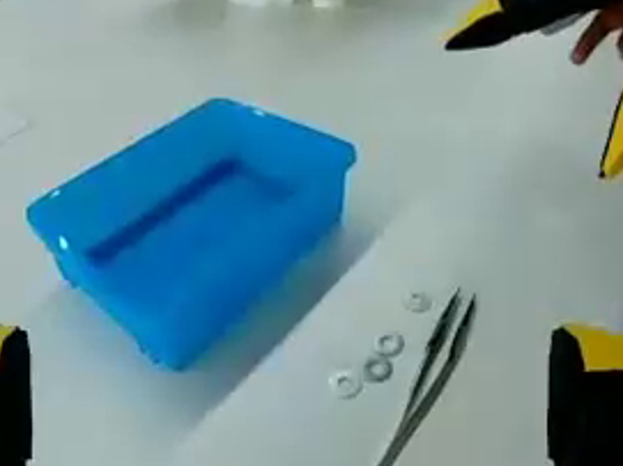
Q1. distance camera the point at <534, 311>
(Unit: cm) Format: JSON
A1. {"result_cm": 25.9}

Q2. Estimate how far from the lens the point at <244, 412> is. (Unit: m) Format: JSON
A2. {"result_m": 0.221}

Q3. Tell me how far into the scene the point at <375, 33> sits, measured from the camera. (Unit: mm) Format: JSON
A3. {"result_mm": 568}

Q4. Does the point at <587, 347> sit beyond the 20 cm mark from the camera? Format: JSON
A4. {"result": false}

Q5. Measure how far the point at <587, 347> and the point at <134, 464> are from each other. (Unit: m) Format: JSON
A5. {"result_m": 0.189}

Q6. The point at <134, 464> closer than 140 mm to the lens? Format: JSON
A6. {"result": false}

